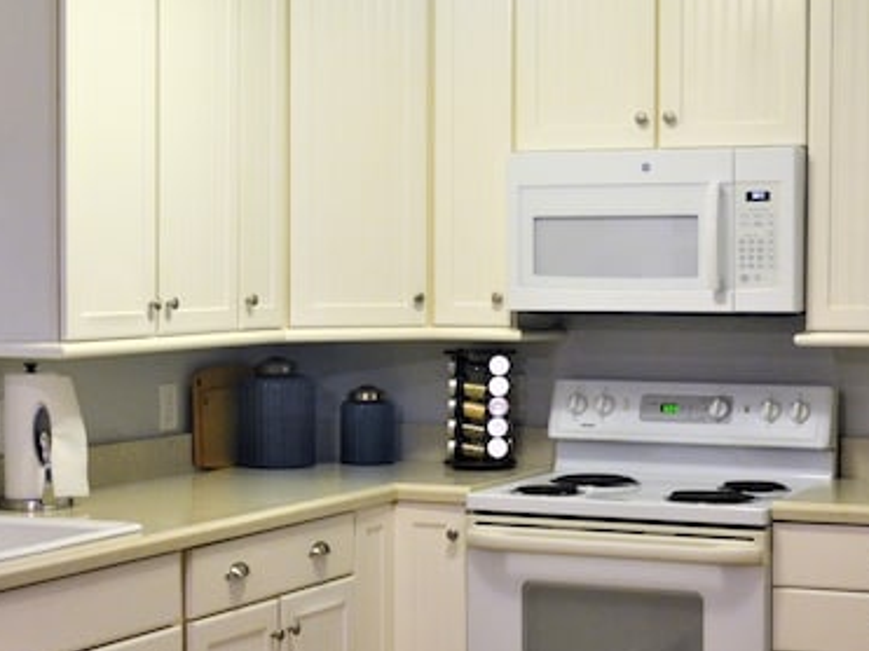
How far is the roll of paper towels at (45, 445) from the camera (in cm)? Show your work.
Endpoints: (44, 373), (45, 500)
Actual size ≈ 26.1 cm
Apparent size = √((45 - 44)² + (500 - 373)²) = 127 px
Focal length ≈ 1950 px
Depth = focal length · actual size / apparent size = 1950 · 26.1 / 127 = 400.7 cm
